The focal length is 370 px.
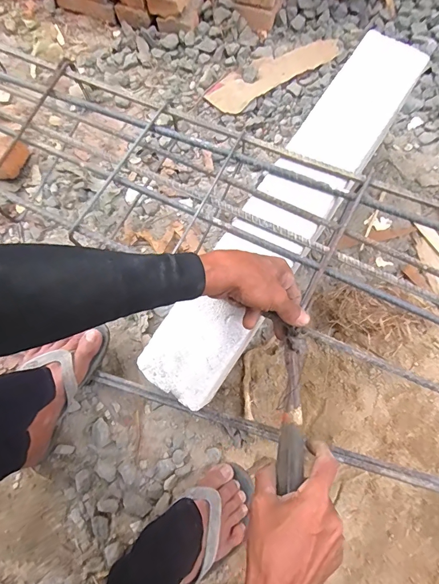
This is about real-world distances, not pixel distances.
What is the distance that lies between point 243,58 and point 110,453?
31.32 inches

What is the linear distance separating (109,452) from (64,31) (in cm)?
86.2

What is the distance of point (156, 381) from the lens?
17.58 inches

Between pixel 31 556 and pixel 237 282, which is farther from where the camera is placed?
pixel 31 556

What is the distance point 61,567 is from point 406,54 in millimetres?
887

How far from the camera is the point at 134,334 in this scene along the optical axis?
0.64 m

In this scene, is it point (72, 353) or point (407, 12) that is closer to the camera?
point (72, 353)

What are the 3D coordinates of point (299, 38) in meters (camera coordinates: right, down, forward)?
(0.166, -0.526, 0.770)

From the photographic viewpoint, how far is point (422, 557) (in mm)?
518

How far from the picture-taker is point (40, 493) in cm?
58.9

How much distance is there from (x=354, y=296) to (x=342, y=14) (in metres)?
0.61

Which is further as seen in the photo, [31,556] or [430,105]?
[430,105]

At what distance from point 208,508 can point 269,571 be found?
0.792ft

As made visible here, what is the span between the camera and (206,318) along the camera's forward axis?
459mm

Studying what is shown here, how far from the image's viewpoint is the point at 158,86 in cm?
77.3

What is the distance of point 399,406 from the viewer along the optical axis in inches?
22.71

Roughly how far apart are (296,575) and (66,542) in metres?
0.42

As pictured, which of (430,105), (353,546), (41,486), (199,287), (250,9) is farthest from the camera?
(250,9)

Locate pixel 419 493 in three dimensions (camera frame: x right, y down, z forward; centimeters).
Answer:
(29.4, 29.7, 54.6)

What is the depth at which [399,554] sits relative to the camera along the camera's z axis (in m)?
0.52

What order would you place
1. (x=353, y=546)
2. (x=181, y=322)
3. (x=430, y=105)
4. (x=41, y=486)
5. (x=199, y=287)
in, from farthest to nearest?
(x=430, y=105) → (x=41, y=486) → (x=353, y=546) → (x=181, y=322) → (x=199, y=287)

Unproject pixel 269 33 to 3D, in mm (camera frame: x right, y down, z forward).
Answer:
(103, -536, 767)

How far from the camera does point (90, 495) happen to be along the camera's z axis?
0.59 metres
